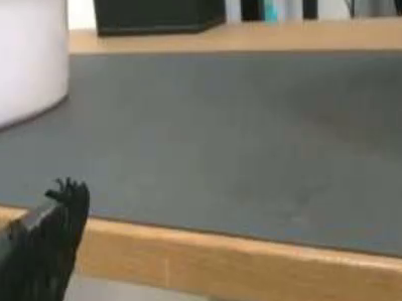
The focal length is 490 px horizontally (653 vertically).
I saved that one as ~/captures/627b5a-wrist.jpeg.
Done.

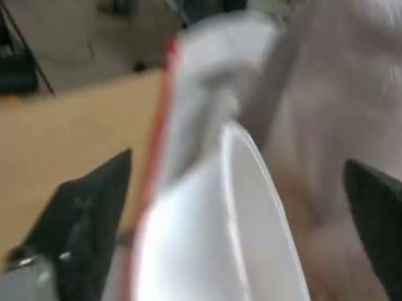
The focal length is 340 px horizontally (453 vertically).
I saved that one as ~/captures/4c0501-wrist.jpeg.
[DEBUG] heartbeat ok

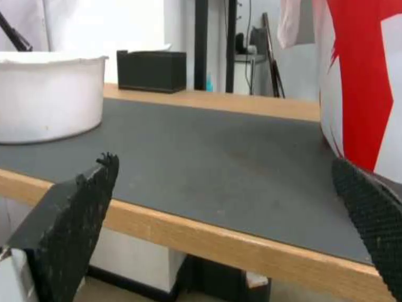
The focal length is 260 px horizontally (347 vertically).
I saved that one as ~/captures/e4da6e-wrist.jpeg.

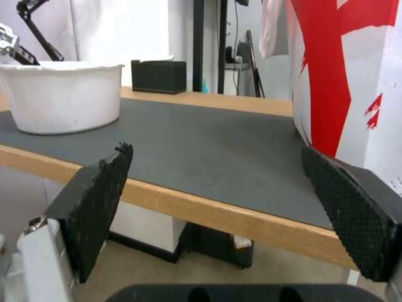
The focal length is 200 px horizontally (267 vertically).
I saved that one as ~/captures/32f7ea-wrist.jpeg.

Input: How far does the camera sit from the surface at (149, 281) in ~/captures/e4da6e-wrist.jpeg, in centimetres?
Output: 123.1 centimeters
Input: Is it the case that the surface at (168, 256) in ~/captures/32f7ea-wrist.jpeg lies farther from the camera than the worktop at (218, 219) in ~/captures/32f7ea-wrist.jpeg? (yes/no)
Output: Yes
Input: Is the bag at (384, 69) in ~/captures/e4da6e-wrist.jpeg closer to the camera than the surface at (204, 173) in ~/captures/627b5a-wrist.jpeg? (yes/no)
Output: Yes
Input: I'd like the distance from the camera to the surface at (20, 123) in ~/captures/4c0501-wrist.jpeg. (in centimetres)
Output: 55.7 centimeters
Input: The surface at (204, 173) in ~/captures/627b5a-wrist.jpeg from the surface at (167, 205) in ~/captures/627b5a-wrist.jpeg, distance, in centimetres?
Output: 4.0 centimeters
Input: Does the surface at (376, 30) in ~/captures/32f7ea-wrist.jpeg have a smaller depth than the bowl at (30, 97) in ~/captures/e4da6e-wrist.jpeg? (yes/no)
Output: Yes
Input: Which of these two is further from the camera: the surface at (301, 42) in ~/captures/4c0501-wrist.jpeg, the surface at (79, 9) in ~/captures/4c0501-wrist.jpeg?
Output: The surface at (79, 9) in ~/captures/4c0501-wrist.jpeg
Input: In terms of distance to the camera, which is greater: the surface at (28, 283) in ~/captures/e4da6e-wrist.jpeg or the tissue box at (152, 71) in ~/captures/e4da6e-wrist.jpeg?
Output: The tissue box at (152, 71) in ~/captures/e4da6e-wrist.jpeg
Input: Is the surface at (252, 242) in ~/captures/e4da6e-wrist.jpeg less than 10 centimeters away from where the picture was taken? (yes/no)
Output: No
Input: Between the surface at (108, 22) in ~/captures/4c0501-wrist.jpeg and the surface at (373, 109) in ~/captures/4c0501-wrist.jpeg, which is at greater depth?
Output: The surface at (108, 22) in ~/captures/4c0501-wrist.jpeg
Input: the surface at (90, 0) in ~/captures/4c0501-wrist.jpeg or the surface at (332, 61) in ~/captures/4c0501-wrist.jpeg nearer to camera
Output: The surface at (332, 61) in ~/captures/4c0501-wrist.jpeg
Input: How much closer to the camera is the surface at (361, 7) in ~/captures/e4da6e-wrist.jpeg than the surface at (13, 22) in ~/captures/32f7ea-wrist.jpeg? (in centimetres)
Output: 87.3 centimeters
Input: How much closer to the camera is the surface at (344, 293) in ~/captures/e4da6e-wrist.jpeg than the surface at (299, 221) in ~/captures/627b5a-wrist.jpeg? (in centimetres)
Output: 5.2 centimeters
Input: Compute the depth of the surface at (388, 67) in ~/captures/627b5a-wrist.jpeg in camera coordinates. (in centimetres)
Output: 47.2 centimeters
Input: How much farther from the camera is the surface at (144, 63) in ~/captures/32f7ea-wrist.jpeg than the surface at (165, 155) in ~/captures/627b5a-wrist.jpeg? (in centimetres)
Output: 46.7 centimeters
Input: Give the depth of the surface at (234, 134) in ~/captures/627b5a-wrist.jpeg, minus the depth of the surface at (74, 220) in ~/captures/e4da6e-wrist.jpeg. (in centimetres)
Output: 26.5 centimeters
